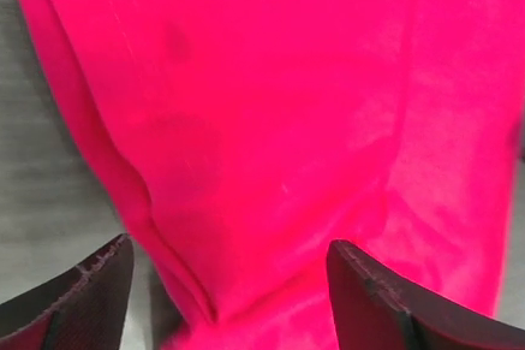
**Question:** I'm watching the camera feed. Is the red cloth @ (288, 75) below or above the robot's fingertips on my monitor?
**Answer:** above

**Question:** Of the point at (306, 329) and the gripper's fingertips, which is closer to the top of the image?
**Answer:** the gripper's fingertips

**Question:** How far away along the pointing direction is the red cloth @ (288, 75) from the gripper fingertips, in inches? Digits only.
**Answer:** 2.6

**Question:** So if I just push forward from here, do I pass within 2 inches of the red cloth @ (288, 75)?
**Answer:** yes

